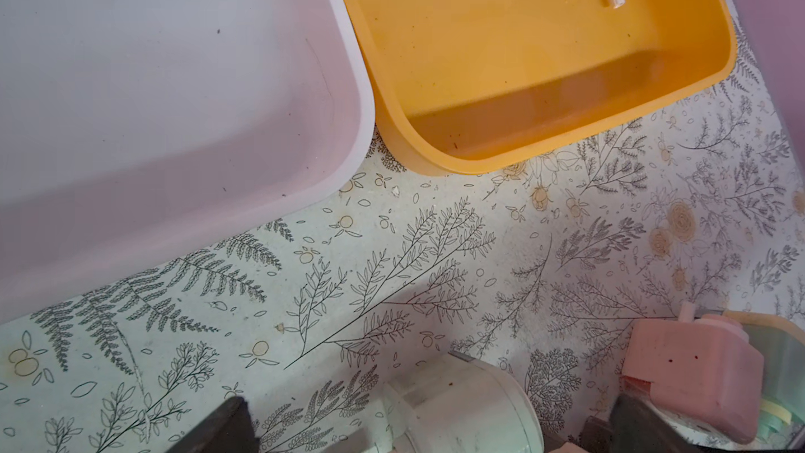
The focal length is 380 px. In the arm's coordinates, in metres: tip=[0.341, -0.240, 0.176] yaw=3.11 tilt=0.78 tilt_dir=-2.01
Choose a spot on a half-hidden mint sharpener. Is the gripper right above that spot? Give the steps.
Half-hidden mint sharpener: pixel (787, 373)
Going straight down, the gripper lands at: (346, 336)
Offset right in the image ≈ 0.310 m
Offset up in the image ≈ -0.028 m
Image right, in the arm's axes = (cos(yaw), sin(yaw)) = (cos(3.11), sin(3.11)) = (-1.000, 0.032)
Image up, in the arm's axes = (-sin(yaw), cos(yaw)) = (-0.032, -1.000)
Move = offset right × image right + offset up × image up = 0.310 × (-1.000, 0.032) + (-0.028) × (-0.032, -1.000) = (-0.309, 0.038) m
Goal = tip + move = (0.341, -0.240) + (-0.309, 0.038) = (0.032, -0.202) m
Distance to move = √((-0.309)² + 0.038²) = 0.311 m
Lined up (within 0.02 m)? 0.311 ≥ 0.02, so no
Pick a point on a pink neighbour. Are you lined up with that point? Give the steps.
Pink neighbour: pixel (692, 383)
Going straight down, the gripper lands at: (346, 336)
Offset right in the image ≈ 0.230 m
Offset up in the image ≈ -0.033 m
Image right, in the arm's axes = (cos(yaw), sin(yaw)) = (cos(3.11), sin(3.11)) = (-1.000, 0.032)
Image up, in the arm's axes = (-sin(yaw), cos(yaw)) = (-0.032, -1.000)
Move = offset right × image right + offset up × image up = 0.230 × (-1.000, 0.032) + (-0.033) × (-0.032, -1.000) = (-0.229, 0.040) m
Goal = tip + move = (0.341, -0.240) + (-0.229, 0.040) = (0.112, -0.200) m
Distance to move = √((-0.229)² + 0.040²) = 0.232 m
Lined up (within 0.02 m)? 0.232 ≥ 0.02, so no
